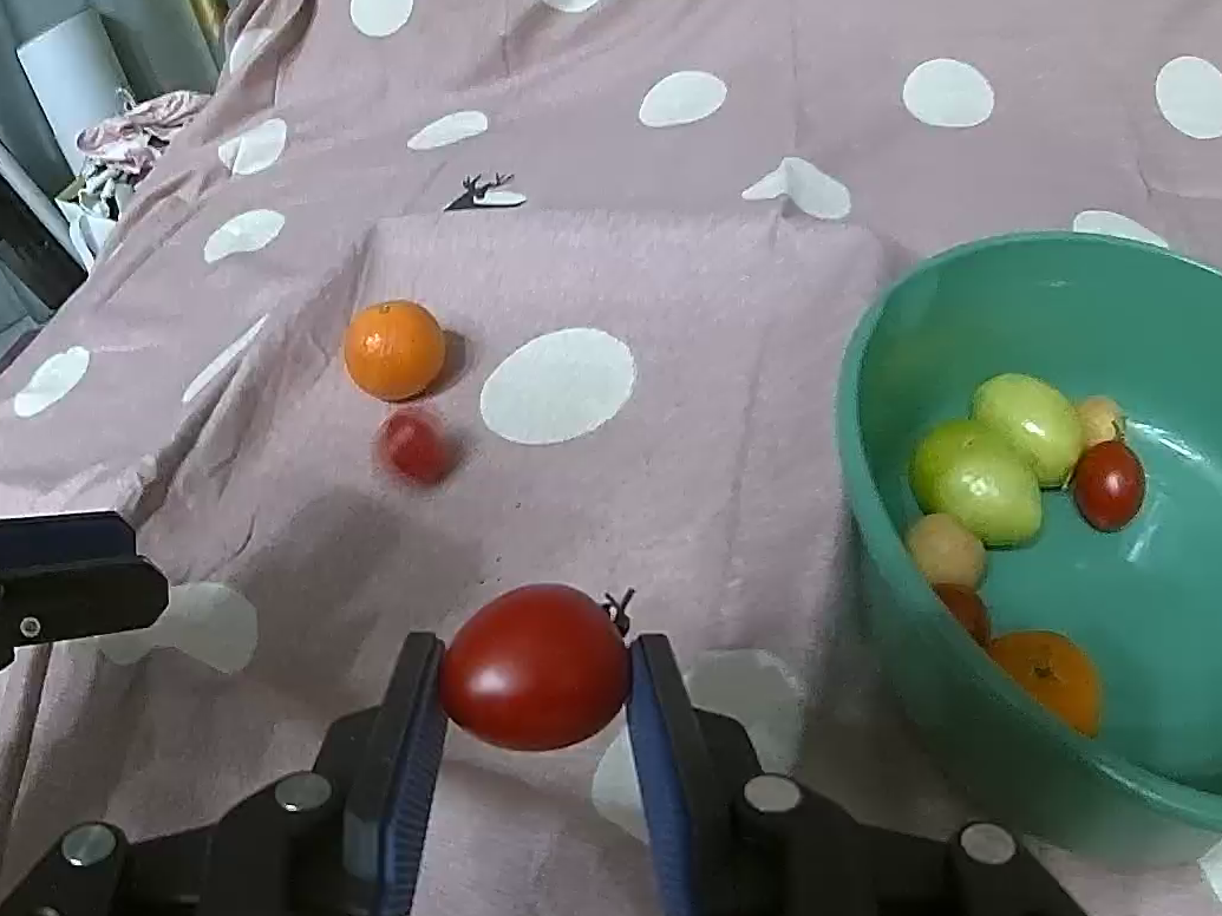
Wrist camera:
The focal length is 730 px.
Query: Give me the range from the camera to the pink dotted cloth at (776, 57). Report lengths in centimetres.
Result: 47 cm
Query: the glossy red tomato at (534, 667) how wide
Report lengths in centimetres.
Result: 3 cm
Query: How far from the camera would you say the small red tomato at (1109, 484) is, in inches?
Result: 7 in
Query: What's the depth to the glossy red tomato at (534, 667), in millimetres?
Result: 107 mm
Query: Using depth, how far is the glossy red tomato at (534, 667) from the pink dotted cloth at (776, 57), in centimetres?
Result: 53 cm
